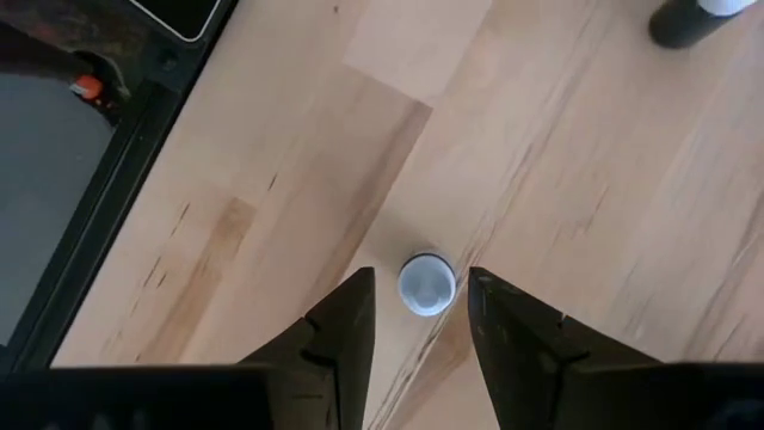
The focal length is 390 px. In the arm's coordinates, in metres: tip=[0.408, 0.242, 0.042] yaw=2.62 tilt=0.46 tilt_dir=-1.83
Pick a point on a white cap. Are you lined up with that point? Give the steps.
White cap: pixel (426, 284)
Spot straight below the gripper: (424, 278)
Offset right in the picture ~ 0.001 m
Offset up in the picture ~ -0.002 m
Picture right, in the arm's axes = (cos(yaw), sin(yaw)) = (cos(2.62), sin(2.62)) = (-0.867, 0.498)
Picture up, in the arm's axes = (-sin(yaw), cos(yaw)) = (-0.498, -0.867)
Move = offset right * picture right + offset up * picture up = 0.001 * (-0.867, 0.498) + (-0.002) * (-0.498, -0.867) = (0.000, 0.002) m
New position = tip + move = (0.408, 0.242) + (0.000, 0.002) = (0.408, 0.244) m
Distance to move = sqrt(0.000**2 + 0.002**2) = 0.002 m
Lined up (within 0.02 m)? 0.002 < 0.02, so yes
